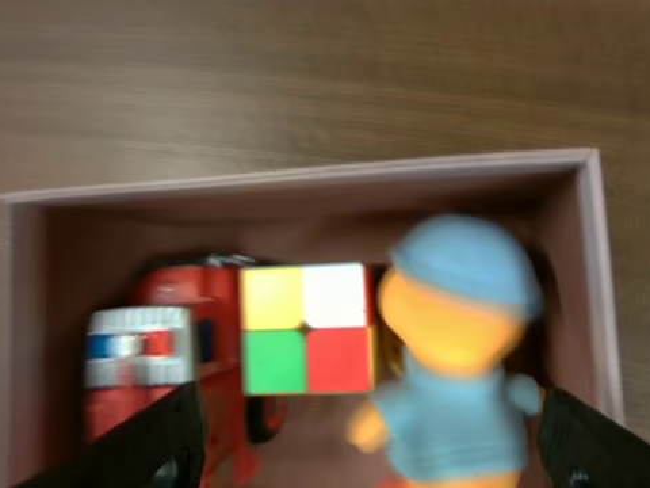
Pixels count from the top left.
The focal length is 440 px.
Question: Determine which is closer to the fingertips between the blue hat and the red toy. Reply in plain English.
Answer: The answer is the blue hat.

